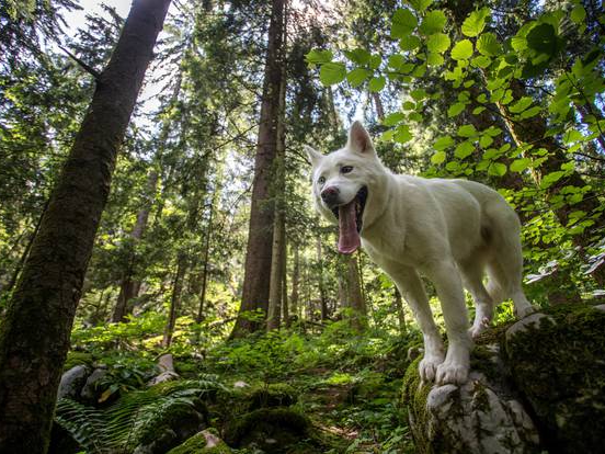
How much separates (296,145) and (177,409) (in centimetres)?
954

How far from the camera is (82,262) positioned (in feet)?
9.13

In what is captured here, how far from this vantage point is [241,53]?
1160cm

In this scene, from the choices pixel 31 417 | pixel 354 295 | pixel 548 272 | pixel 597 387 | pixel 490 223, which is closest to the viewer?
pixel 597 387

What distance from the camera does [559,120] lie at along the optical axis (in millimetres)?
2130

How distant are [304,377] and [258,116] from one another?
10974 millimetres

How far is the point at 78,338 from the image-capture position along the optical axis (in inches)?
261

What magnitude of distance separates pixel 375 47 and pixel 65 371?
1250 cm

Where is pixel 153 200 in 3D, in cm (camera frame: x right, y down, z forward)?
(-542, -98, 1131)

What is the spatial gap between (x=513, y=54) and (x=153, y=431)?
4224 mm

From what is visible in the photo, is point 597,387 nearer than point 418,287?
Yes

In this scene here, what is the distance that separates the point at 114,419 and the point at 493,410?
323cm

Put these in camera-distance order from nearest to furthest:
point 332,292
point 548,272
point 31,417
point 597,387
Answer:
point 597,387 → point 31,417 → point 548,272 → point 332,292

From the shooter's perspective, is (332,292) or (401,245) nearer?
(401,245)

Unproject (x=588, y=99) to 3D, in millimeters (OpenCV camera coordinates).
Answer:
(1666, -747, 1891)

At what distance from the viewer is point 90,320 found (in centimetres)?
1683

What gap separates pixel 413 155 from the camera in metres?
11.1

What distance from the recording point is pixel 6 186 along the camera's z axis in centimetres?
809

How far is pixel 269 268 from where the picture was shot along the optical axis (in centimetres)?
1034

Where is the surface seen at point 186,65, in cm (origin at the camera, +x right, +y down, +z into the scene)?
(-423, -589, 1136)

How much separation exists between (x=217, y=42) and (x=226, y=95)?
1755 millimetres

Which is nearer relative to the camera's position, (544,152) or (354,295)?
(544,152)

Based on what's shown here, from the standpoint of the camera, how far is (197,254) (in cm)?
1058
